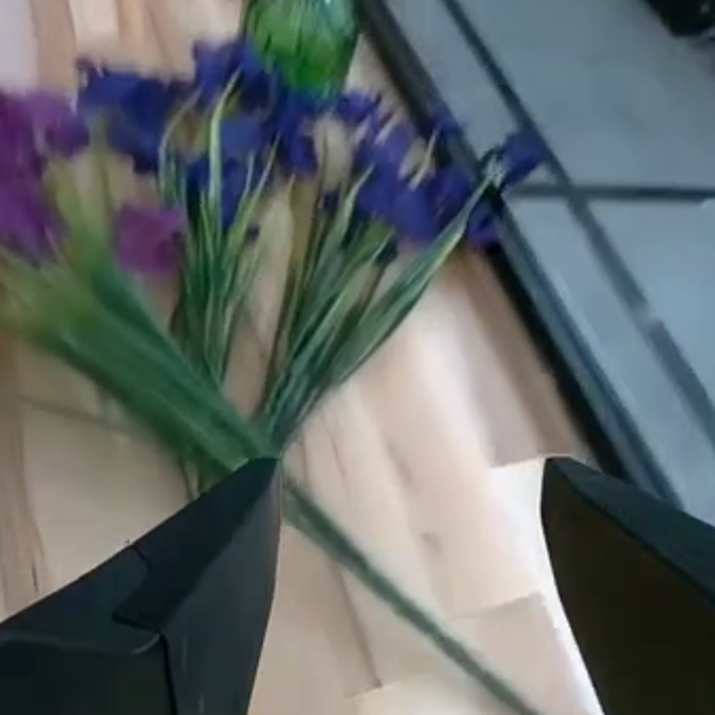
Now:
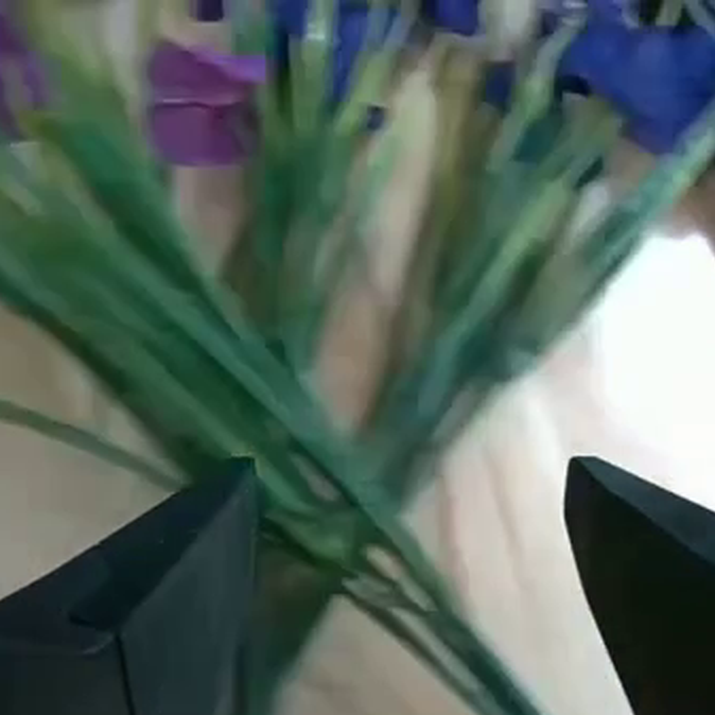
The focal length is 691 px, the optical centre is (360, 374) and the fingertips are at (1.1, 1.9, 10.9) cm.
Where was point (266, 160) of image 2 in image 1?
[190, 267]
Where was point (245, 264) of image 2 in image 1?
[180, 323]
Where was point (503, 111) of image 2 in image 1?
[332, 218]
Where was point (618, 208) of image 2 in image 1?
[402, 280]
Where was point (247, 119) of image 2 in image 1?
[178, 242]
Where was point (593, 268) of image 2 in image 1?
[389, 315]
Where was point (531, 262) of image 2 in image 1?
[353, 312]
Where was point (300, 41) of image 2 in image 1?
[205, 191]
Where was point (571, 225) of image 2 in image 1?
[376, 290]
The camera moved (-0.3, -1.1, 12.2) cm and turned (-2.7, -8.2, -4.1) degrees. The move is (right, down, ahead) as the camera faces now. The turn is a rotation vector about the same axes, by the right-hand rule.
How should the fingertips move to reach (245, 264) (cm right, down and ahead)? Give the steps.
Same point in image 1: (180, 323)
Lens distortion: small
Corrected for the turn = (180, 323) rotated by (2.7, 8.2, 4.1) degrees = (287, 283)
Shift in x = 287 - 245 = 42 px
Pixels from centre = 287 - 360 = -73 px
Depth = (focal length × move right - pixels from centre × move ahead) / shift = (691 × (-0.3) - (-73) × 12.2) / 42 = (-207.3 - (-890.6)) / 42 = 683.3 / 42 = 16.3 cm
Right of the camera = (x - centre x) × depth / focal length = (245 - 360) × 16.3 / 691 = -2.7 cm
Down from the camera = (y - centre y) × depth / focal length = (264 - 374) × 16.3 / 691 = -2.6 cm
Offset = (right, down, depth) - fingertips = (-2.7, -2.6, 16.3) - (1.1, 1.9, 10.9) = (-3.8, -4.5, 5.4) cm
Between the fingers? no
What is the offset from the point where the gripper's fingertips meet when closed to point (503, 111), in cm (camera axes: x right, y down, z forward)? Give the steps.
Same point in image 1: (332, 218)
Lens distortion: small
Corrected for the turn = (332, 218) rotated by (2.7, 8.2, 4.1) degrees = (444, 184)
Shift in y = 184 - 111 = 73 px
Pixels from centre = 184 - 374 = -190 px
Depth = (focal length × move down - pixels from centre × move ahead) / shift = (691 × (-1.1) - (-190) × 12.2) / 73 = (-760.1 - (-2318)) / 73 = 1557.9 / 73 = 21.3 cm
Right of the camera = (x - centre x) × depth / focal length = (503 - 360) × 21.3 / 691 = 4.4 cm
Down from the camera = (y - centre y) × depth / focal length = (111 - 374) × 21.3 / 691 = -8.1 cm
Offset = (right, down, depth) - fingertips = (4.4, -8.1, 21.3) - (1.1, 1.9, 10.9) = (3.3, -10.0, 10.4) cm
Between the fingers? no
